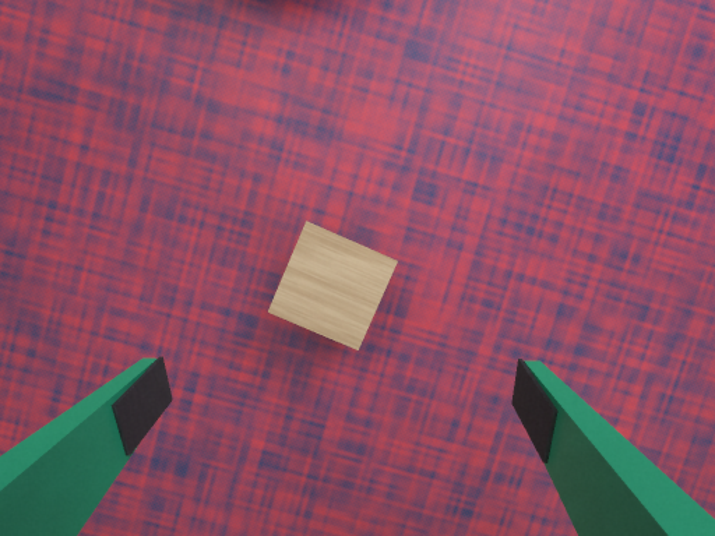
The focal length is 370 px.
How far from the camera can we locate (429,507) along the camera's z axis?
0.240m

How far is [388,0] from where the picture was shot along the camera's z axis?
0.713 ft

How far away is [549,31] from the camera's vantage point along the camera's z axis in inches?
8.65

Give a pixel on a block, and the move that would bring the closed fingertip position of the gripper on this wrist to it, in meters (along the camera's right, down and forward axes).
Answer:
(333,285), offset (-0.006, -0.023, 0.075)

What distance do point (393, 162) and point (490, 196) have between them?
0.210 ft

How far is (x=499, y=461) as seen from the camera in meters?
0.239

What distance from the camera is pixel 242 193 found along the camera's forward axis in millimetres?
224

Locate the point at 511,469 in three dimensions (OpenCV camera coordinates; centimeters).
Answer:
(10.1, 13.2, 23.9)

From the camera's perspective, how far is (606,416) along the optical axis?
0.237 m

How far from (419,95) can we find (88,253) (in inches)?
8.83

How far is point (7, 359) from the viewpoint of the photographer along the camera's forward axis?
0.229 meters

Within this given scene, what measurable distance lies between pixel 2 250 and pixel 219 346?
0.474 feet

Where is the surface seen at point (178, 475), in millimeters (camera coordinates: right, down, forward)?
(-116, 134, 236)

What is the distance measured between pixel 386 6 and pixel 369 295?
173 mm

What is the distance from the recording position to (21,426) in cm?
23.2
